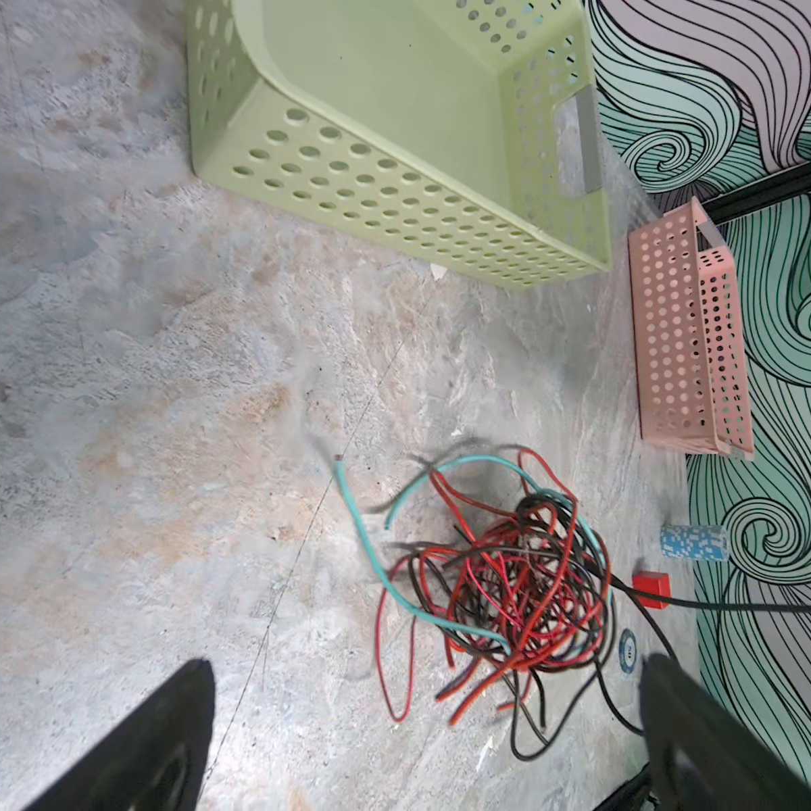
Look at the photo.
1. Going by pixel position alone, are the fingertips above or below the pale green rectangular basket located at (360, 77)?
below
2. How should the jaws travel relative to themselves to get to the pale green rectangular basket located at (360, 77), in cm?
left 4.2; up 13.7; forward 29.0
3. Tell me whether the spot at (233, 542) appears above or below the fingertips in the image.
above
